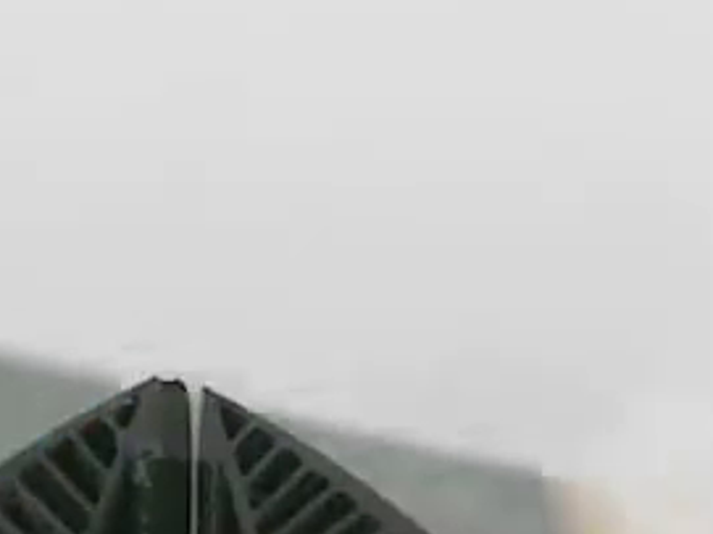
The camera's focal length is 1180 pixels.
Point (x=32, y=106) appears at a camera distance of 0.46 m.
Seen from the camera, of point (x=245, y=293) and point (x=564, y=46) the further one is point (x=245, y=293).
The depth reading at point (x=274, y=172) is 0.50 m.
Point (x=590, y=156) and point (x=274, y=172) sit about 0.13 m from each other.
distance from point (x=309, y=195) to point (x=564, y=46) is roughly 0.12 m
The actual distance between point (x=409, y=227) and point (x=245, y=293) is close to 0.08 m.
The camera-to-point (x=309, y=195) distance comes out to 0.51 m.
